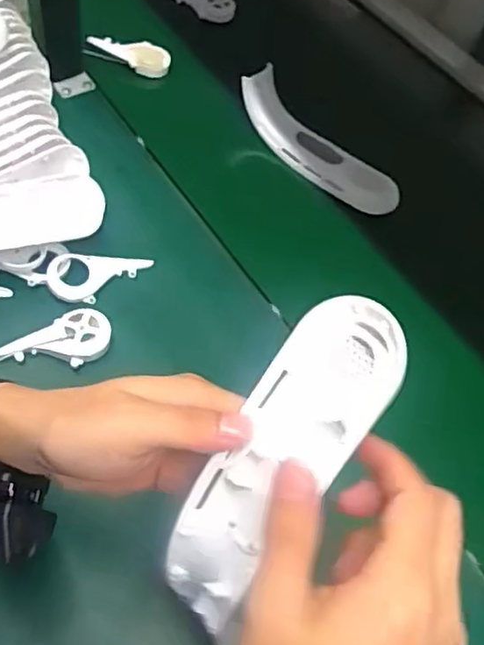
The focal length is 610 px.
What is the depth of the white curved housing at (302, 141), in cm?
63.3
